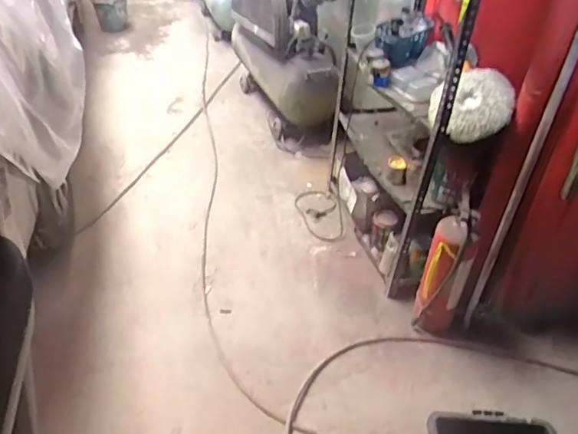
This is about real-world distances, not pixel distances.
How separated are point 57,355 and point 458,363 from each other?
4.871 ft

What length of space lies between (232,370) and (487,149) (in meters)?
1.024

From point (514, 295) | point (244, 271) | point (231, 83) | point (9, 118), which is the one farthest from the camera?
point (231, 83)

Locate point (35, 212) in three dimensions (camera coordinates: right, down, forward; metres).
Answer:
(-0.874, -0.017, 1.807)

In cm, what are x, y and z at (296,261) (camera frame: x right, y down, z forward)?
(2.8, 17.0, 201.7)

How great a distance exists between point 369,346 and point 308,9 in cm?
135.5

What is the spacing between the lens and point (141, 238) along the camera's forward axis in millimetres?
2190

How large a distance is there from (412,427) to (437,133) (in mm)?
845

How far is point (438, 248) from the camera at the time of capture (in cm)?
152.4

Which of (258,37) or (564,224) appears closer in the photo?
(564,224)

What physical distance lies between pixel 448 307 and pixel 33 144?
4.443 feet

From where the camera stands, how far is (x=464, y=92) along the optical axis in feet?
4.424

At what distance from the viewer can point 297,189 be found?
246.8 cm

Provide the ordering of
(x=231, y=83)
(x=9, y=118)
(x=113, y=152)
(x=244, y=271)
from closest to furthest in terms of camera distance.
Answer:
(x=9, y=118)
(x=244, y=271)
(x=113, y=152)
(x=231, y=83)

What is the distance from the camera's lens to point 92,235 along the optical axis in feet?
7.378

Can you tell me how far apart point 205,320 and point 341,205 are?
724mm

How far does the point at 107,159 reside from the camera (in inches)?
97.48

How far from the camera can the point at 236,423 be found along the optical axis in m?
1.551

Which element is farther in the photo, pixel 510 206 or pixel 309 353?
pixel 309 353

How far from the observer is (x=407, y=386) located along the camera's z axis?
162.3cm

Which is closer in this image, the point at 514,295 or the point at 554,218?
the point at 554,218

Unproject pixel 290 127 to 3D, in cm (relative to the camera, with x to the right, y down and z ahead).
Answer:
(0.9, -42.6, 250.0)

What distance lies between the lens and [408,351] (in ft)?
5.612
